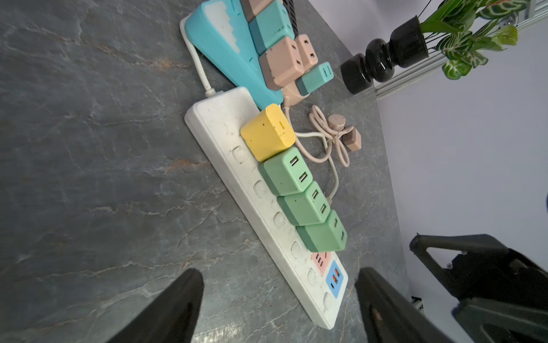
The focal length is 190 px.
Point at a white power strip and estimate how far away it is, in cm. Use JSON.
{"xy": [215, 118], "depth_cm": 19.2}
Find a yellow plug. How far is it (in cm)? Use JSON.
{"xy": [267, 133], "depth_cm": 18.9}
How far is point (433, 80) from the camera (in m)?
0.645
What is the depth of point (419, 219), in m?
0.604
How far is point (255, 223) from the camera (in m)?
0.217
